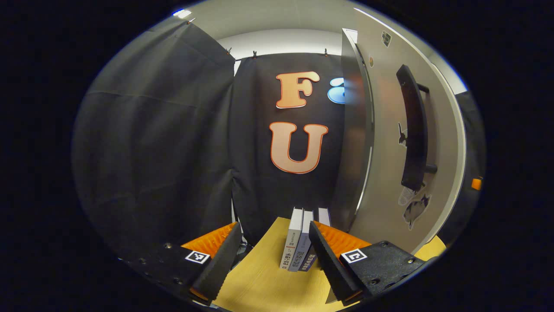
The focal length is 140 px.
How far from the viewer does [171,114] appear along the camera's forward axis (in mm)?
441

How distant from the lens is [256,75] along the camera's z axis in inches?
32.62

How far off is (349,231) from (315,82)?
0.856 metres

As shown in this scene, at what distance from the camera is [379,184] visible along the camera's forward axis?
22.0 cm

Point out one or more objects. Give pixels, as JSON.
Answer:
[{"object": "table", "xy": [259, 277]}]

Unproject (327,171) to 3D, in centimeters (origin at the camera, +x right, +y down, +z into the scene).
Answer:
(28.0, 8.2, 71.0)

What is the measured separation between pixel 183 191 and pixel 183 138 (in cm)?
27.4

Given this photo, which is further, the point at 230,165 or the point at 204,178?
the point at 230,165

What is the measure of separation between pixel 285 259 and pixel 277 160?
589 mm

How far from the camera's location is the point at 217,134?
0.731 meters

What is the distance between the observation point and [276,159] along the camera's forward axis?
0.800 meters

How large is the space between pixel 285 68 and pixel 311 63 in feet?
0.638

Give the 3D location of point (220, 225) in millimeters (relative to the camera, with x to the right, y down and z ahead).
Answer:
(-338, 466, 702)

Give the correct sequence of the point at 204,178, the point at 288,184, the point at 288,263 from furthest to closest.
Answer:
the point at 288,184 → the point at 204,178 → the point at 288,263

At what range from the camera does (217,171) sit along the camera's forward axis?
28.83 inches

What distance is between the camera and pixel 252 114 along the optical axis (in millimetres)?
833

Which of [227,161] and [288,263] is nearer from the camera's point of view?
[288,263]

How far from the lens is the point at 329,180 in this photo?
710 millimetres
